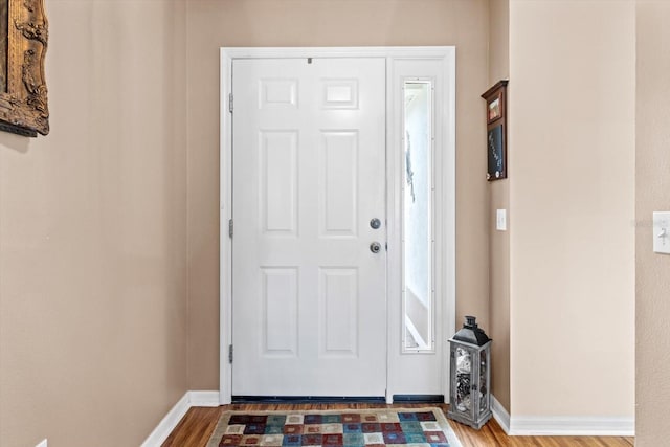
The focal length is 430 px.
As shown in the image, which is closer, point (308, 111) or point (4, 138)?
point (4, 138)

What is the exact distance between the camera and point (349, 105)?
2604mm

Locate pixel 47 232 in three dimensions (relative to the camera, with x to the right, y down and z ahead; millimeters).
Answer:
(-884, 29, 1321)

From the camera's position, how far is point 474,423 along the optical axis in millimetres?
2287

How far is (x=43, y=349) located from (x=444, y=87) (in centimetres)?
235

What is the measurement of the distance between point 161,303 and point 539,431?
81.6 inches

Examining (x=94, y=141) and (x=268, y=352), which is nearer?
(x=94, y=141)

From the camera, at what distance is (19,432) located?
1.20m

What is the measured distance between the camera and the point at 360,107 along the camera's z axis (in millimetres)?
2602

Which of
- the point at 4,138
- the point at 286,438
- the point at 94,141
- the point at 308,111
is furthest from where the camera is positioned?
the point at 308,111

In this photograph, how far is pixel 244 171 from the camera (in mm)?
2615

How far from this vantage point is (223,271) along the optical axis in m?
2.60

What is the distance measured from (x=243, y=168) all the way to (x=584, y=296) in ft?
6.65

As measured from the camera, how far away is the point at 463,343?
234cm

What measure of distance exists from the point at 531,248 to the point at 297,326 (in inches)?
54.9

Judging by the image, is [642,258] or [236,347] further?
[236,347]

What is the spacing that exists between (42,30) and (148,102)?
2.79 feet

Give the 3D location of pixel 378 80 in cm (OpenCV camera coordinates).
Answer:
(26, -87, 260)

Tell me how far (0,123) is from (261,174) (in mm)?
1578

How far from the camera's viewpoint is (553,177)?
224 cm

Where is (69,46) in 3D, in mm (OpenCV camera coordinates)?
(-888, -592, 1438)

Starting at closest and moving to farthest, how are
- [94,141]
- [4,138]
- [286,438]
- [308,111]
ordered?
[4,138], [94,141], [286,438], [308,111]

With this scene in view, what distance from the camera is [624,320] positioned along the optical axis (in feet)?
7.29
